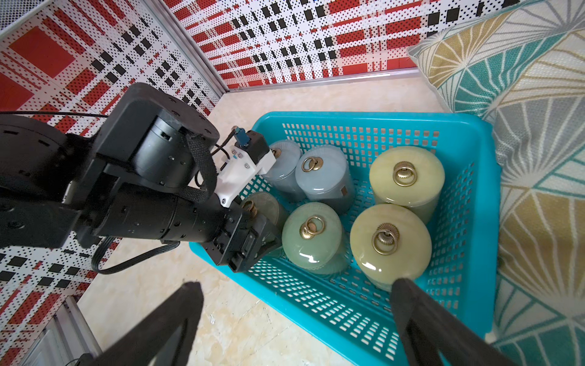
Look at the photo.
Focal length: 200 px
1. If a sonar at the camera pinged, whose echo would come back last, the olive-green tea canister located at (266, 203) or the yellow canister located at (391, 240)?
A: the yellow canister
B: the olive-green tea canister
B: the olive-green tea canister
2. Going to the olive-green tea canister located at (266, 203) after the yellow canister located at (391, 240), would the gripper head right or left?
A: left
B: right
A: left
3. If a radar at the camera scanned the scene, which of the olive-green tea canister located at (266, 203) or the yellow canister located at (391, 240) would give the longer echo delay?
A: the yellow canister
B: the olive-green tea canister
B: the olive-green tea canister
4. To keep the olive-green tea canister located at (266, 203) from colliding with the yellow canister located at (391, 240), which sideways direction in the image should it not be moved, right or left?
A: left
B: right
B: right
